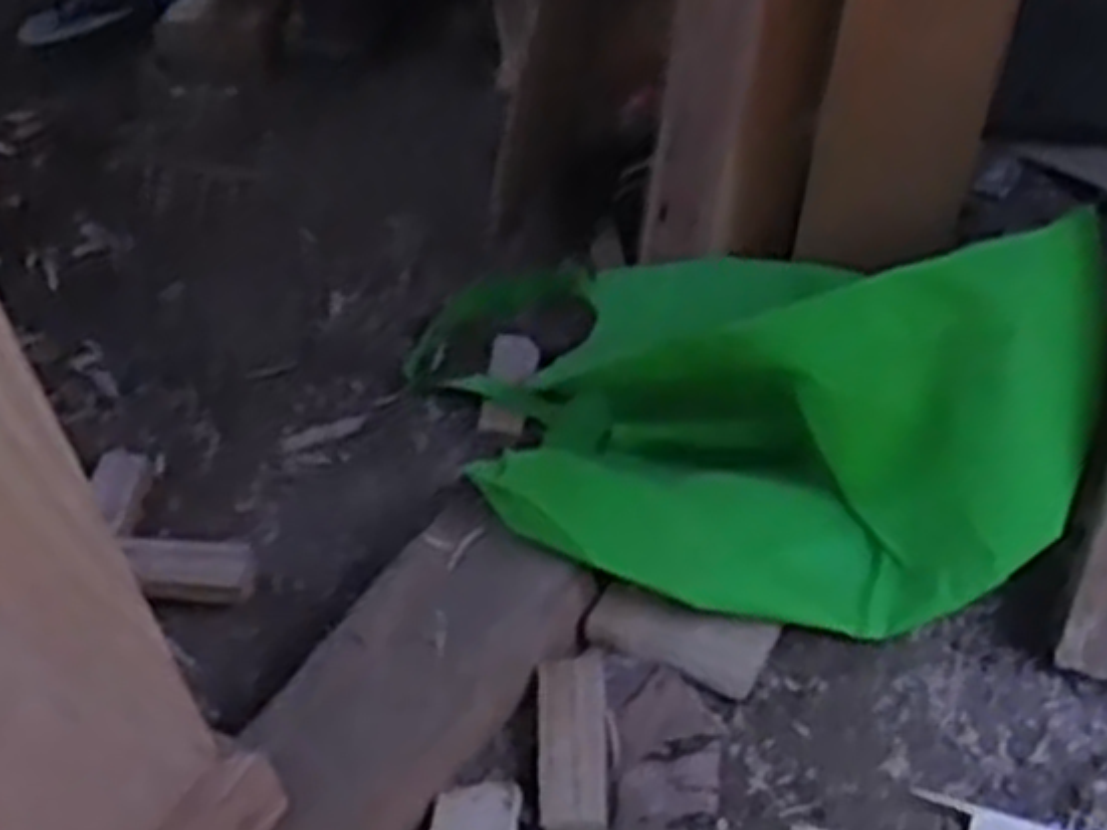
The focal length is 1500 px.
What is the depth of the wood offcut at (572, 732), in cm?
98.6
